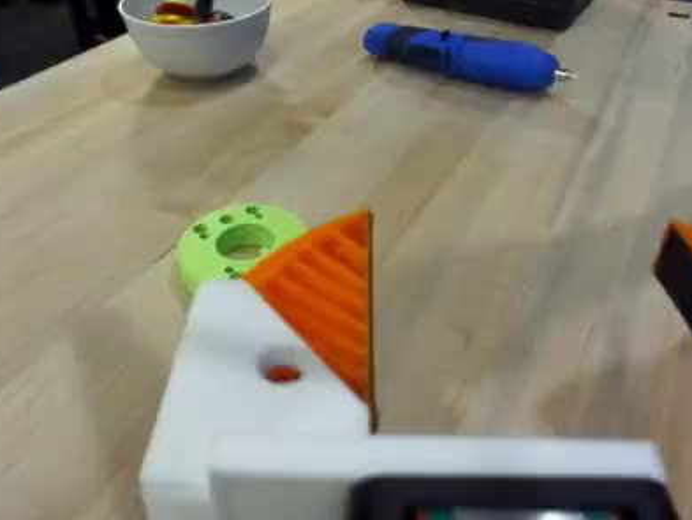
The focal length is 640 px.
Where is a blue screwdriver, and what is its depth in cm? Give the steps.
Position in the image: (465, 55)
Opposite edges: (361, 43), (557, 72)
Size in the image = sqrt((557 - 361)**2 + (72 - 43)**2) = 198 px
Real size ~ 20.9 cm
Distance = focal length * real size / size in the image = 640 * 20.9 / 198 = 67.6 cm
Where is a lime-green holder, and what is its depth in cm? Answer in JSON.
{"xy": [236, 244], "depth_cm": 43.7}
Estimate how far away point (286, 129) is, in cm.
58.1
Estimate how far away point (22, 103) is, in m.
0.621
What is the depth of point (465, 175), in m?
0.522
